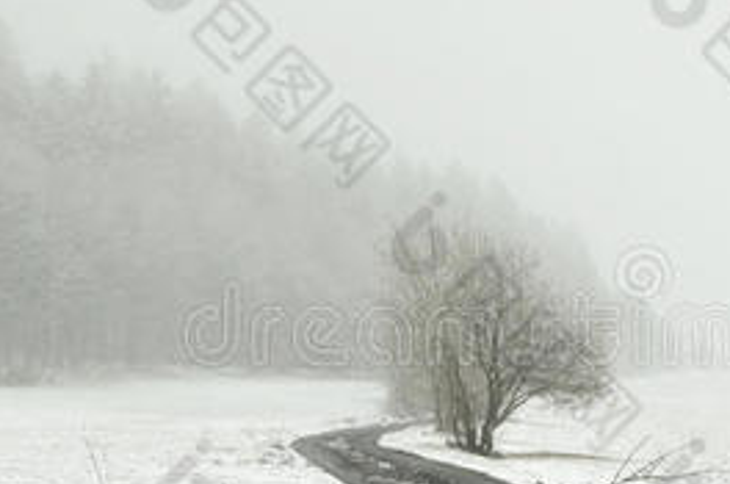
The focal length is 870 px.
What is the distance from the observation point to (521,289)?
112 ft

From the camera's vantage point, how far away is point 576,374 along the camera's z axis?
34334 millimetres

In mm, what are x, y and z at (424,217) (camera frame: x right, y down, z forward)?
(2753, -1009, 38637)

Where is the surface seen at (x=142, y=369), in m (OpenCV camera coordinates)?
(-19.14, 11.54, 81.12)

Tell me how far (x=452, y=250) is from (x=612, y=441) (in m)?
15.4

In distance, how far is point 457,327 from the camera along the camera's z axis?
114 ft

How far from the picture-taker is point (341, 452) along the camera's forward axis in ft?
109

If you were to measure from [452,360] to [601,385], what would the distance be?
20.4 ft

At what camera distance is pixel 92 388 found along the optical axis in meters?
70.6

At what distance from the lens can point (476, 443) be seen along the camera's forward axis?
34.9 m

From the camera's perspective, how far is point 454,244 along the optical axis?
119 ft

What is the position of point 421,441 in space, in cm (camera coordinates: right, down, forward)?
(273, 934, 4031)

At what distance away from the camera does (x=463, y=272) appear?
35253 millimetres

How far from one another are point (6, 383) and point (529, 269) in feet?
160

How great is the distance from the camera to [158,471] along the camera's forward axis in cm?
2531
